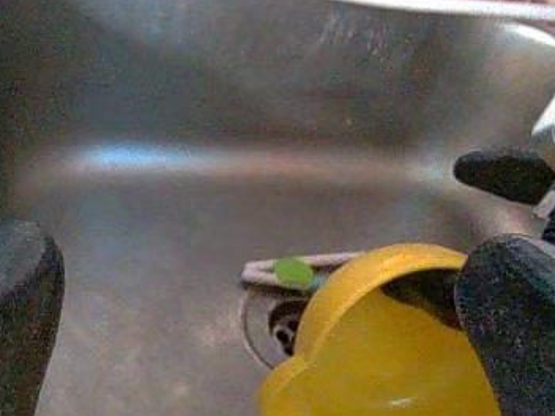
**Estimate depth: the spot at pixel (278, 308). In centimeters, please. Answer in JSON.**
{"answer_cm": 39.8}

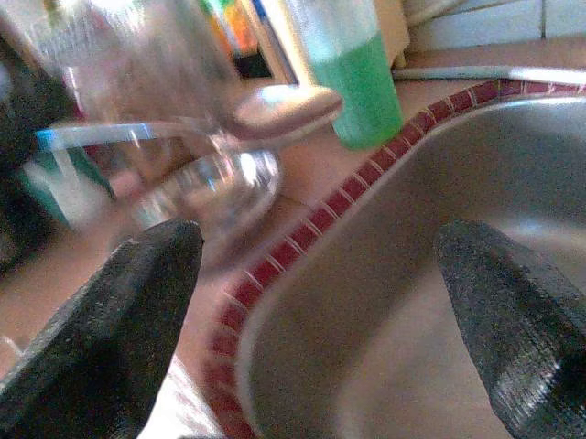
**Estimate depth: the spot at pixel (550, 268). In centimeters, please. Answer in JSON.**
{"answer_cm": 7.0}

